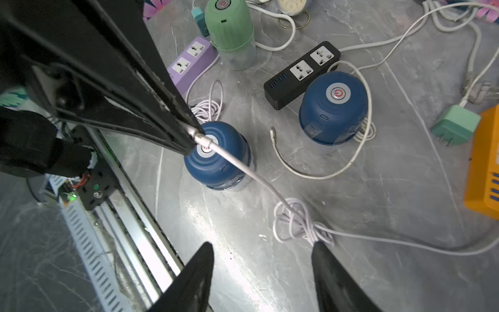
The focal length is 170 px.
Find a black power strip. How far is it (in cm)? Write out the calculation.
Pixel: (284, 87)
Endpoints: (267, 99), (336, 48)
Span in the image = sqrt((336 - 267)^2 + (99 - 48)^2) = 86 px
Actual span: about 16.4 cm
Depth = focal length * actual span / span in the image = 170 * 16.4 / 86 = 32.4 cm
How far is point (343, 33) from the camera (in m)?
0.387
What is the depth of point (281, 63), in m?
0.389
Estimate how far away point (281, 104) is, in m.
0.346
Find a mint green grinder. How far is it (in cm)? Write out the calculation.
Pixel: (229, 24)
Endpoints: (210, 38), (253, 28)
Span in the image = sqrt((253 - 210)^2 + (38 - 28)^2) = 44 px
Actual span: about 8.3 cm
Depth = focal length * actual span / span in the image = 170 * 8.3 / 44 = 32.1 cm
